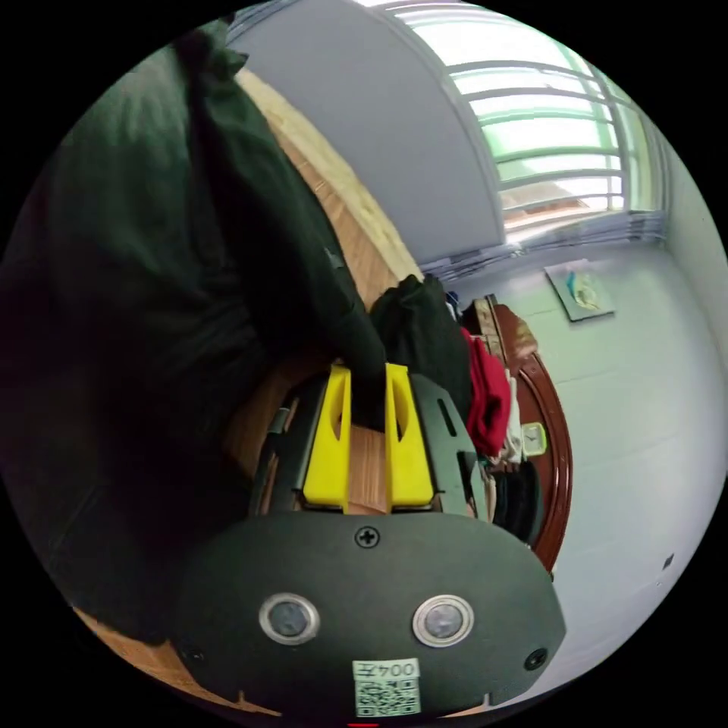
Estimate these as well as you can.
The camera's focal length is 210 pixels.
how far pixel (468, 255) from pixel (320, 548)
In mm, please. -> I'd say 2719 mm.
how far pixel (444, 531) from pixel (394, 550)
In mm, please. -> I'd say 15 mm.
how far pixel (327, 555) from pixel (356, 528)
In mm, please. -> I'd say 11 mm.
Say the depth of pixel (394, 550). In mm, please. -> Looks like 44 mm.
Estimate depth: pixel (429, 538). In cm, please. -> 4.6 cm or so.
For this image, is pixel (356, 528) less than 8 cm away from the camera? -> yes
